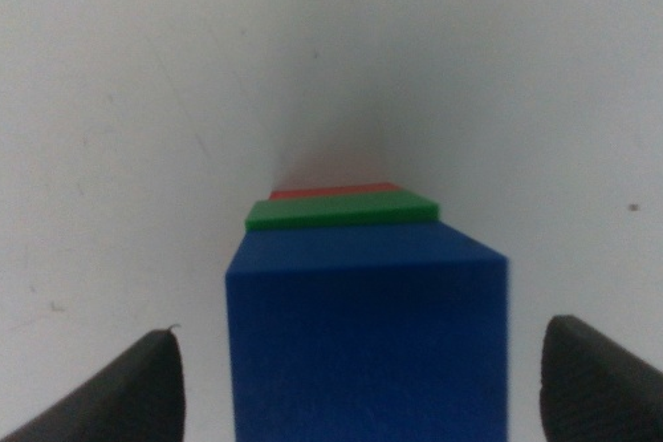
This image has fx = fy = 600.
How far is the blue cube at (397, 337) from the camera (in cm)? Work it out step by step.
Actual size ≈ 7.0 cm
Opposite edges: (230, 337), (507, 337)
Size in pixels = 507 - 230 = 277 px
Distance = focal length × actual size / size in pixels = 600 × 7.0 / 277 = 15.2 cm
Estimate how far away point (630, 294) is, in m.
0.26
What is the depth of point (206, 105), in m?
0.23
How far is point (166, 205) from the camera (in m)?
0.24
